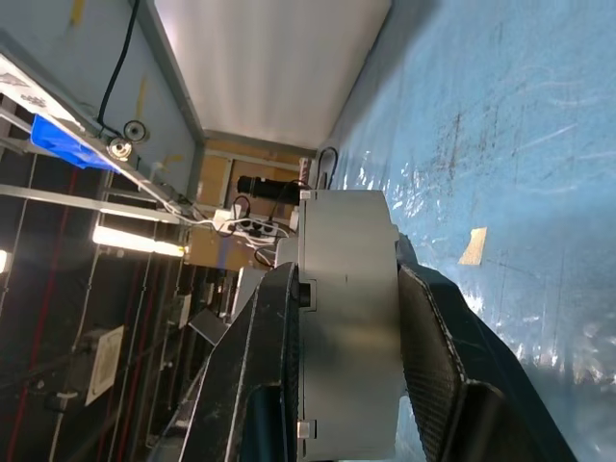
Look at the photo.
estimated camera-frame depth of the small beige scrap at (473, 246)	0.24m
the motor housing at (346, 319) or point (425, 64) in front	The motor housing at (346, 319)
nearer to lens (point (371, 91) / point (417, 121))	Point (417, 121)
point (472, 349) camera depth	0.06m
